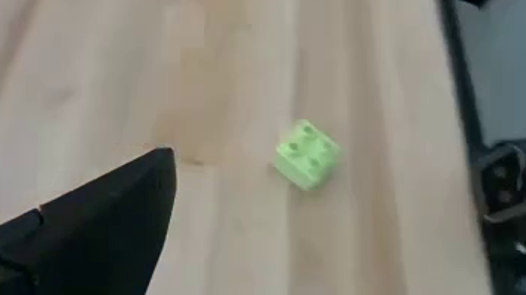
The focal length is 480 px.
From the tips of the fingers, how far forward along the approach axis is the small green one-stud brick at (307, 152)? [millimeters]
173 millimetres
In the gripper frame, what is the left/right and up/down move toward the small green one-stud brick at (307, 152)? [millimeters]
8 millimetres to the left, then 89 millimetres down
